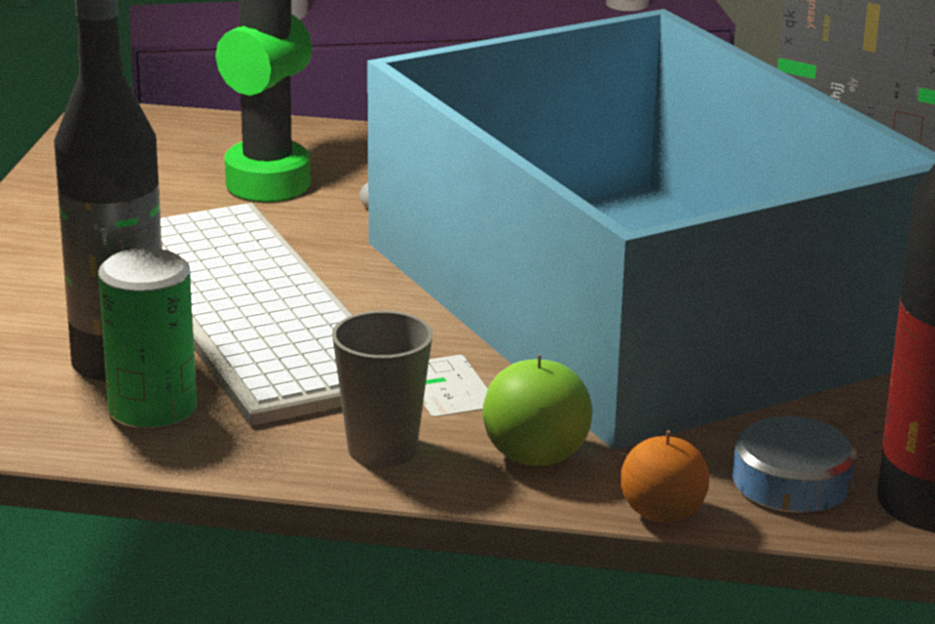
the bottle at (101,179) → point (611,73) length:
54 centimetres
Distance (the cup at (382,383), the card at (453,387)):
15 centimetres
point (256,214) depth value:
189 centimetres
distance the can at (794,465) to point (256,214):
61 centimetres
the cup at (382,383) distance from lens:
149 centimetres
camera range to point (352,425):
152 centimetres
